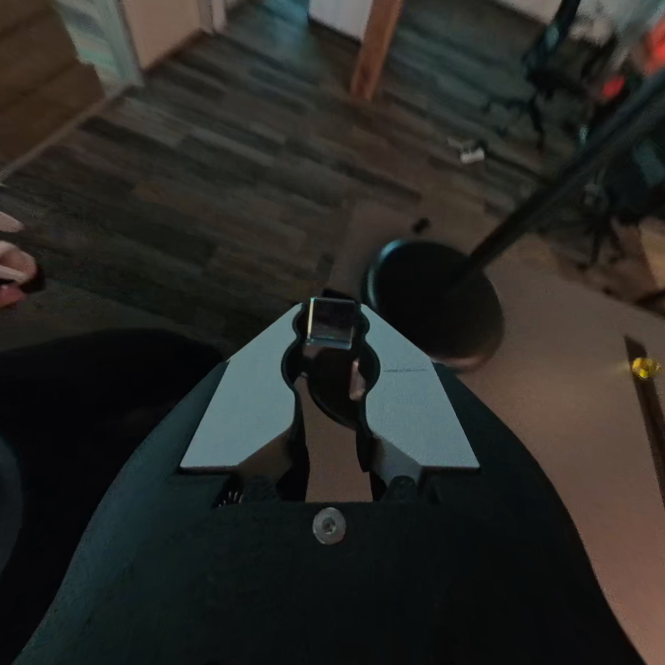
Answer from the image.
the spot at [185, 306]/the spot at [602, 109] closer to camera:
the spot at [185, 306]
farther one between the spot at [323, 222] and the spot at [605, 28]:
the spot at [605, 28]
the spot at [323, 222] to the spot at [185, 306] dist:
0.9 metres
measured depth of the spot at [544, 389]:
0.4 metres
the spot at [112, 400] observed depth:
0.5 metres
